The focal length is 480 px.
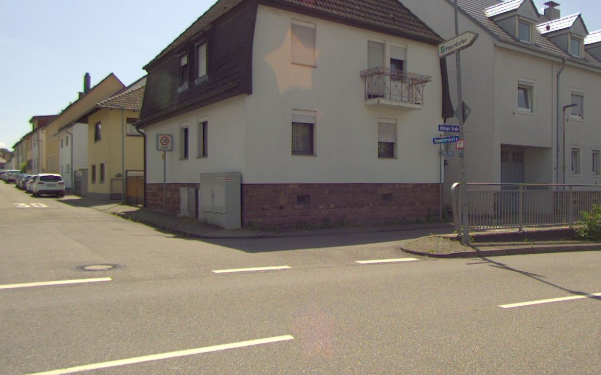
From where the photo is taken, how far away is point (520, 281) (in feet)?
24.9

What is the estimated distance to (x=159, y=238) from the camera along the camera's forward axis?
12264 millimetres

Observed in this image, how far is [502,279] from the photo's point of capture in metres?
7.57

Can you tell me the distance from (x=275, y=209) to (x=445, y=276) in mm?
8312

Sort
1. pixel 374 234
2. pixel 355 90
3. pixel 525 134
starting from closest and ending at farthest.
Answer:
1. pixel 374 234
2. pixel 355 90
3. pixel 525 134

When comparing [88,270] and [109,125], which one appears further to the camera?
[109,125]

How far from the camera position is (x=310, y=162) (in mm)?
16051

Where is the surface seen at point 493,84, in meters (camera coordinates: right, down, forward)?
(8.71, -4.49, 21.29)

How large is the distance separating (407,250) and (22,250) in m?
8.00

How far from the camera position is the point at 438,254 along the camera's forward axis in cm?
1020

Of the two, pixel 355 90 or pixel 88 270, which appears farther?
pixel 355 90

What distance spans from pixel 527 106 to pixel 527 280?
1798 centimetres

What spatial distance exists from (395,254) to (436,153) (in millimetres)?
10482

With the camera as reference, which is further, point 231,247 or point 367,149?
point 367,149

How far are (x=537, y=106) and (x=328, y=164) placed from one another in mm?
13270

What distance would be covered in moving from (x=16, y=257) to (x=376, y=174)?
11.9 metres

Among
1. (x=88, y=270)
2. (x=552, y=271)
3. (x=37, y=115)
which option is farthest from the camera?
(x=37, y=115)

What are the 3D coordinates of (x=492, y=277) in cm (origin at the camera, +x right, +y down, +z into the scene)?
(315, 142, 777)

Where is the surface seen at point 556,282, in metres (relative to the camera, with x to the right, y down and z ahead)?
(4.11, 1.46, 7.52)

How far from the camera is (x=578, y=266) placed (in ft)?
30.4

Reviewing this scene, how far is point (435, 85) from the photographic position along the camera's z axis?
19.3 meters

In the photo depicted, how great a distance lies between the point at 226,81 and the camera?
1453 cm

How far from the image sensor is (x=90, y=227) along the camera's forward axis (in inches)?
578
